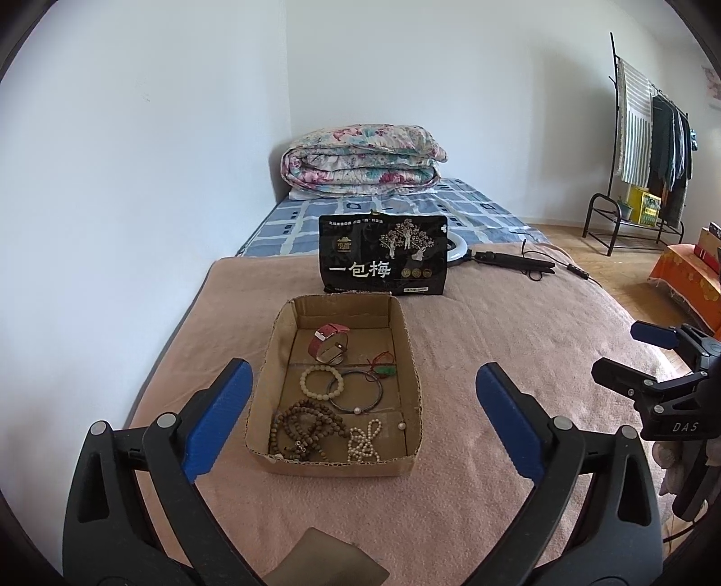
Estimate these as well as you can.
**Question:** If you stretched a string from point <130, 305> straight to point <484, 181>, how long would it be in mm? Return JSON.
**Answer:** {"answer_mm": 1945}

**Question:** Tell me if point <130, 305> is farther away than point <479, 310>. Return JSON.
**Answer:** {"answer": false}

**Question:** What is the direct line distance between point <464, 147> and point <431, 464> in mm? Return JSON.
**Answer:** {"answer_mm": 1786}

